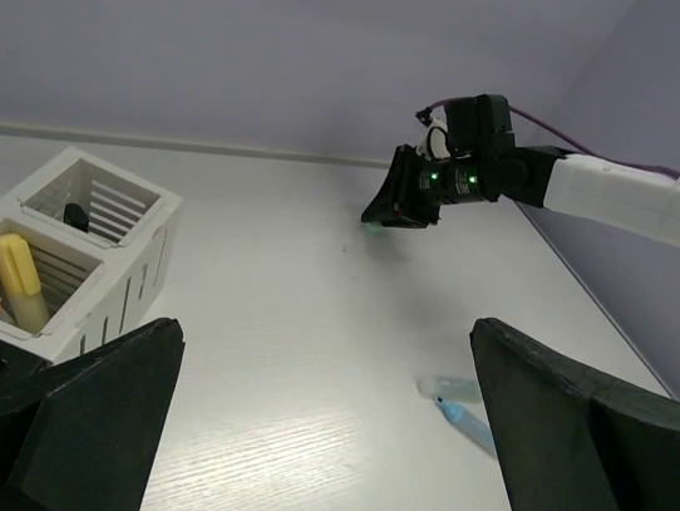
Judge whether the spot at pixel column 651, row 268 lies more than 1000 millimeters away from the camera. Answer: no
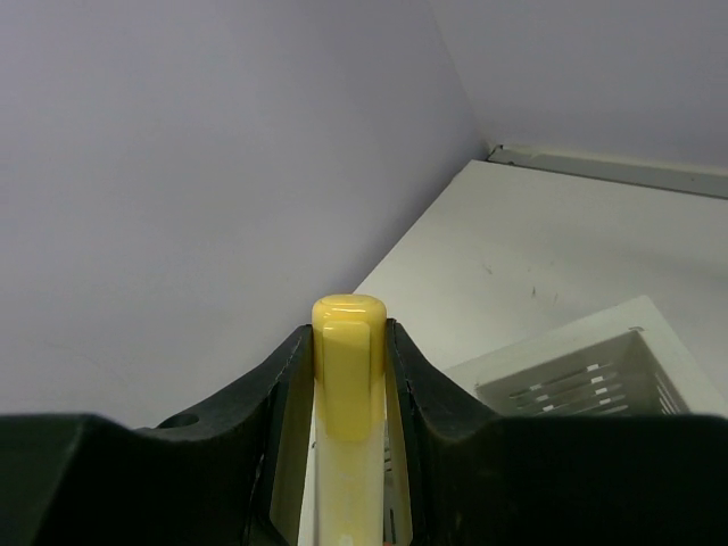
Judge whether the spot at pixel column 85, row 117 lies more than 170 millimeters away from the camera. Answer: yes
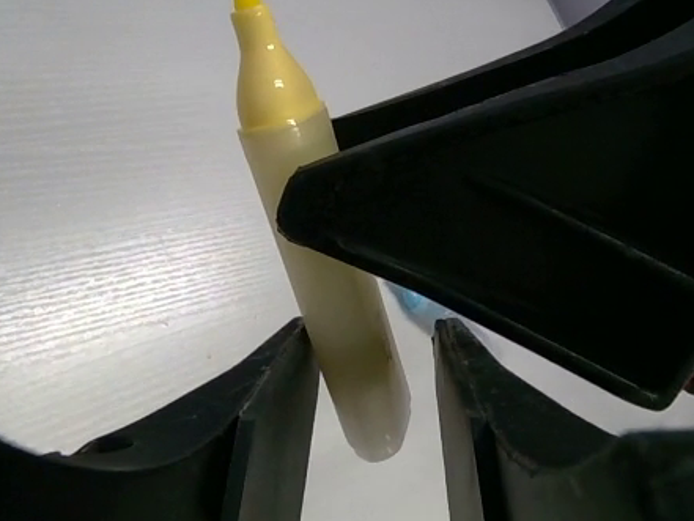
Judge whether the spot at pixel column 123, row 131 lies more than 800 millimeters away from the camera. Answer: no
